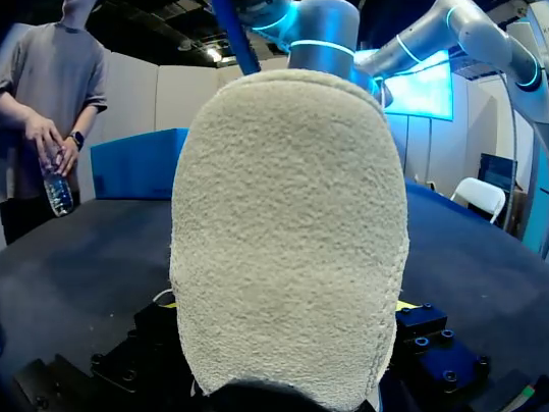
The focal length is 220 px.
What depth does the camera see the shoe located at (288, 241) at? It's 1.8in away.
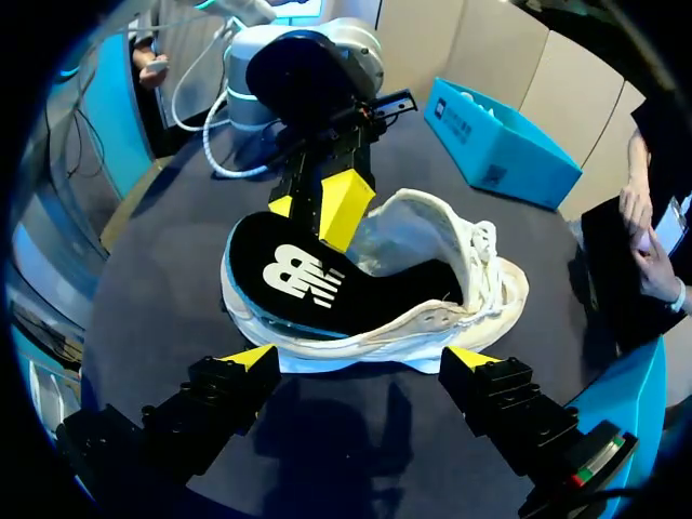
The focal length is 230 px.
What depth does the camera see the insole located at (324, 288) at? It's 4.9in away.
